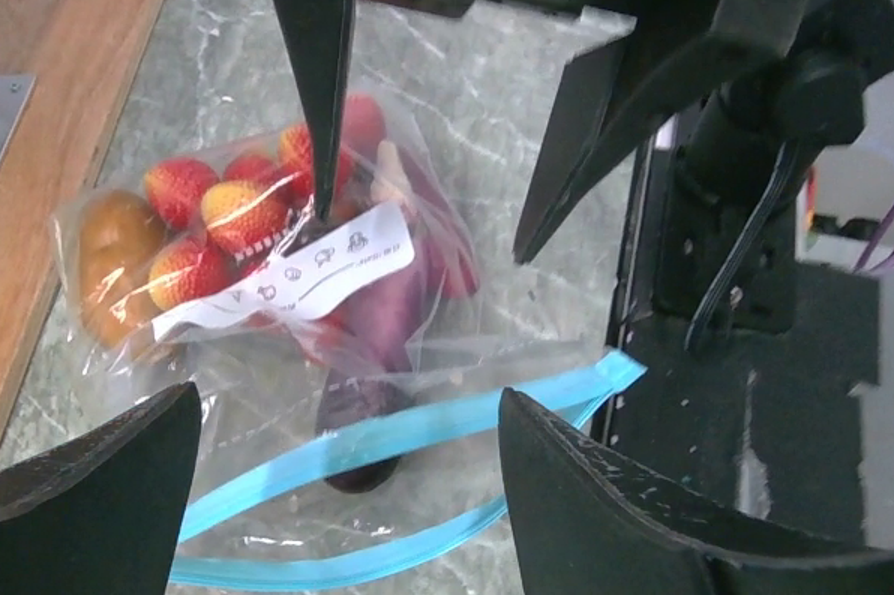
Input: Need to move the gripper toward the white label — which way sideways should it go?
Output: left
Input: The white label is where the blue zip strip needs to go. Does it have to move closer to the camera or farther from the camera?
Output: farther
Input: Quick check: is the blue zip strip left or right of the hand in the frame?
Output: right
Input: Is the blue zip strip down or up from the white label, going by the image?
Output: down
